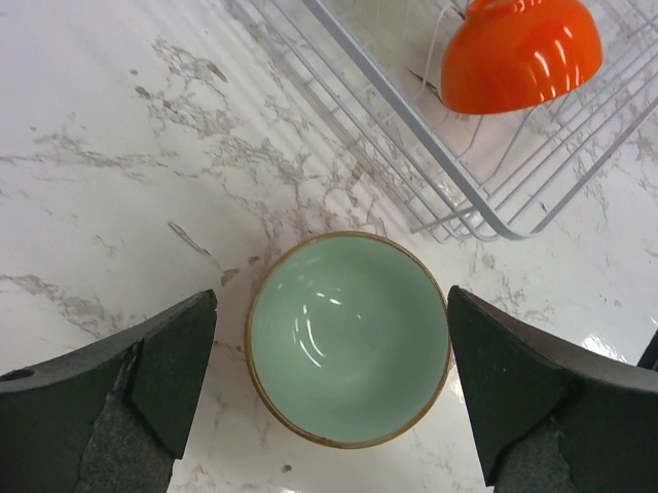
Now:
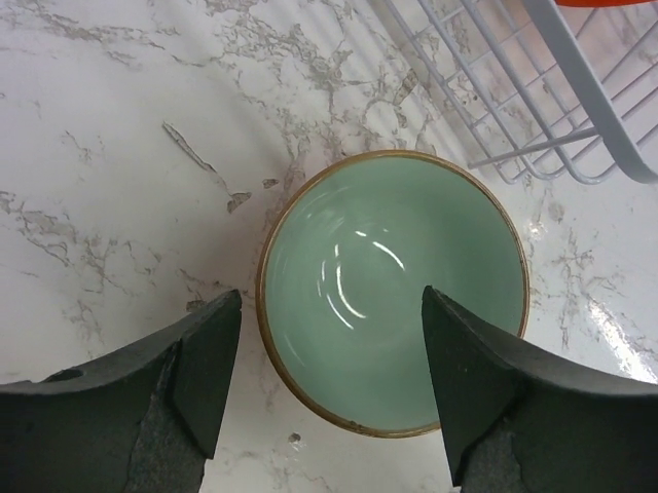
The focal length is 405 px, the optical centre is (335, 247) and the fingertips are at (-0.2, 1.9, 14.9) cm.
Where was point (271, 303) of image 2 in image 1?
[256, 351]
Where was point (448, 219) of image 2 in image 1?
[388, 278]
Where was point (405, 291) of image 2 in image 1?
[363, 335]
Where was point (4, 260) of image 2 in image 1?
[49, 337]
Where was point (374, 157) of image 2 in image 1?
[328, 237]
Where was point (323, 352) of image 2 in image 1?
[299, 387]
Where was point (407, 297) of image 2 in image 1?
[365, 340]
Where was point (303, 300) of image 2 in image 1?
[282, 347]
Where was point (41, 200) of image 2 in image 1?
[77, 289]
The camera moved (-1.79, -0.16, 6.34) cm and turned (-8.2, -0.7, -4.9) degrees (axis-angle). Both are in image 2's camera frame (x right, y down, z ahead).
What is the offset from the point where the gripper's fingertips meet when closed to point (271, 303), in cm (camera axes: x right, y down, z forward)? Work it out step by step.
In image 1: (256, 351)
Lens distortion: small
With the camera's turn undone = (256, 351) rotated by (8.2, 0.7, 4.9) degrees = (257, 284)
Parallax in y = 284 - 303 = -19 px
Pixels from centre = 284 - 247 = 37 px
Depth = (focal length · move down - pixels from centre · move ahead) / parallax = (405 · (-0.16) - 37 · 6.34) / (-19) = (-64.8 - 234.58) / (-19) = -299.38 / (-19) = 15.8 cm
Right of the camera = (x - centre x) · depth / focal length = (271 - 335) · 15.8 / 405 = -2.5 cm
Down from the camera = (y - centre y) · depth / focal length = (303 - 247) · 15.8 / 405 = 2.2 cm
Offset = (right, down, depth) - fingertips = (-2.5, 2.2, 15.8) - (-0.2, 1.9, 14.9) = (-2.3, 0.3, 0.9) cm
If I closed now, would that point be between the fingertips? maybe
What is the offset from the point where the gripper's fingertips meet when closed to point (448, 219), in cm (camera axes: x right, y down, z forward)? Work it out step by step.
In image 1: (388, 278)
Lens distortion: small
With the camera's turn undone = (388, 278) rotated by (8.2, 0.7, 4.9) degrees = (393, 225)
Parallax in x = 393 - 448 = -55 px
Pixels from centre = 393 - 335 = 58 px
Depth = (focal length · move right - pixels from centre · move ahead) / parallax = (405 · (-1.79) - 58 · 6.34) / (-55) = (-724.95 - 367.72) / (-55) = -1092.67 / (-55) = 19.9 cm
Right of the camera = (x - centre x) · depth / focal length = (448 - 335) · 19.9 / 405 = 5.6 cm
Down from the camera = (y - centre y) · depth / focal length = (219 - 247) · 19.9 / 405 = -1.4 cm
Offset = (right, down, depth) - fingertips = (5.6, -1.4, 19.9) - (-0.2, 1.9, 14.9) = (5.8, -3.3, 5.0) cm
If I closed now, would that point be between the fingertips? no
